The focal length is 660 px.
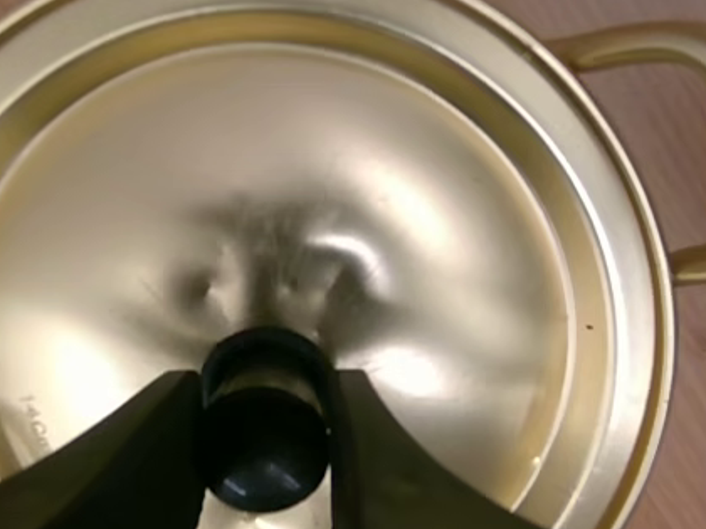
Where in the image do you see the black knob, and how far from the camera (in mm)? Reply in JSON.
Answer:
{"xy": [266, 417], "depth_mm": 110}

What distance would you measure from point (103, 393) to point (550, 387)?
9.6 centimetres

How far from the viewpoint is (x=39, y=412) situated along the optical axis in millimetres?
141

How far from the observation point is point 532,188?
0.128 meters

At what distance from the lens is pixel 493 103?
12.4 centimetres

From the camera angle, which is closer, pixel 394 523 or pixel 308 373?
pixel 394 523

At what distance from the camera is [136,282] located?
13.8 centimetres

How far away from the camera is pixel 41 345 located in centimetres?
13.9

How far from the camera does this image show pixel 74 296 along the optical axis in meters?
0.137

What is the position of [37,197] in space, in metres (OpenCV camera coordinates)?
(-0.065, -0.014, 0.131)

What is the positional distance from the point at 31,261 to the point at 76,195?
0.017 m

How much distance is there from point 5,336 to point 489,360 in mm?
103

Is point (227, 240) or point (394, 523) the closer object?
point (394, 523)

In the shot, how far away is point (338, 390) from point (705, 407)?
166mm

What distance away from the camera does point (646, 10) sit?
0.190 meters

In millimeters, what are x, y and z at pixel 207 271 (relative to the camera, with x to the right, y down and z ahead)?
(-31, 1, 139)

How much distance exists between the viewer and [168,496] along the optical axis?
0.335ft
